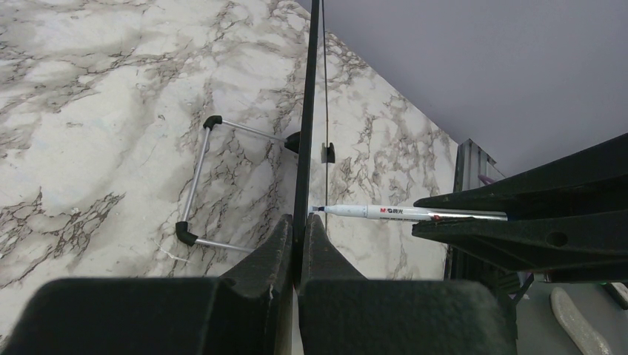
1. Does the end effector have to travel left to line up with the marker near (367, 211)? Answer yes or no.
no
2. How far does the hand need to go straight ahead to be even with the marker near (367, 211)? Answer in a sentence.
In the pointing direction, the distance still to close between the jaws and the marker near (367, 211) is 4.2 cm.
